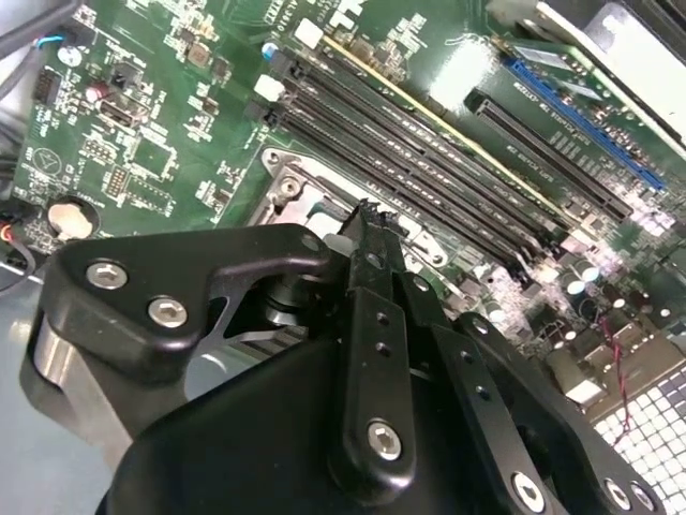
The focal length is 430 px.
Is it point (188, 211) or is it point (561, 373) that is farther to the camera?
point (561, 373)

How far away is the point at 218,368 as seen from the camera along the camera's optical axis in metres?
0.24

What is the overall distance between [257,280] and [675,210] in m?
0.20

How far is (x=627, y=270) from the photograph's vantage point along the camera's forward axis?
0.21 meters

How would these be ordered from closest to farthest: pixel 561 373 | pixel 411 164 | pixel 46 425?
pixel 411 164
pixel 561 373
pixel 46 425

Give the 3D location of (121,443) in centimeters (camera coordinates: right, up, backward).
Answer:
(-3.2, -2.8, -6.2)

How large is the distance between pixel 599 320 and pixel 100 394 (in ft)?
0.72

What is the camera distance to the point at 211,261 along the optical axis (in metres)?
0.09

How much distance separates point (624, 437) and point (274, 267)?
0.682 feet

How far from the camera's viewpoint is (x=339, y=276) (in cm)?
11.5

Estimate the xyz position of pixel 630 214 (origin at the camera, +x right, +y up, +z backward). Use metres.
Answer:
(0.130, 0.019, -0.188)

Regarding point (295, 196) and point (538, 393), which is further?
point (295, 196)

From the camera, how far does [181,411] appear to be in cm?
6.2

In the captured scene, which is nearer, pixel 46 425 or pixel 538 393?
pixel 538 393

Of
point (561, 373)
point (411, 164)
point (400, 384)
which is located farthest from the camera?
point (561, 373)

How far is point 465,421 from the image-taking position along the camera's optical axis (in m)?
0.07

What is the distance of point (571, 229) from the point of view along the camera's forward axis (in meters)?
0.18

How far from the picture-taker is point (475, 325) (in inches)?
4.50

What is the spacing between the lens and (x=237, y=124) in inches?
7.09

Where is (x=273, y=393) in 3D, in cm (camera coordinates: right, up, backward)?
(-1.1, -2.3, -7.1)

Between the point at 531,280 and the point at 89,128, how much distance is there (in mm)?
209

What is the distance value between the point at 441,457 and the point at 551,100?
14.9 cm

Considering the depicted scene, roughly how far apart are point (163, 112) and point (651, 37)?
0.17m
